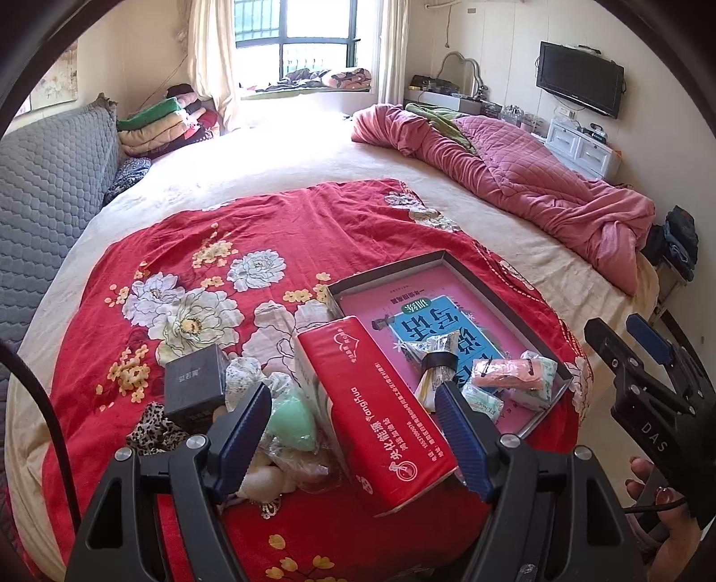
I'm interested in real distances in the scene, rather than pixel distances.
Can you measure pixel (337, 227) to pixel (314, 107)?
Approximately 264.7 cm
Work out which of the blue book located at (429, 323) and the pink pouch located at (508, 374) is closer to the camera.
The pink pouch
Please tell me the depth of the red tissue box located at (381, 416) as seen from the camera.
Approximately 20.7 cm
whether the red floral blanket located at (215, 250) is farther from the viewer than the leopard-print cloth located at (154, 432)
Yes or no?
Yes
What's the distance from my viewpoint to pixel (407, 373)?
Approximately 32.5 cm
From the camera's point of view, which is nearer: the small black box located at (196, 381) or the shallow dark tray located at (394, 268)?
The small black box
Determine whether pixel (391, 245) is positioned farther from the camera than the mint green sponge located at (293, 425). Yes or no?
Yes
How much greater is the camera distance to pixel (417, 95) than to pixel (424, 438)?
Approximately 211.3 cm
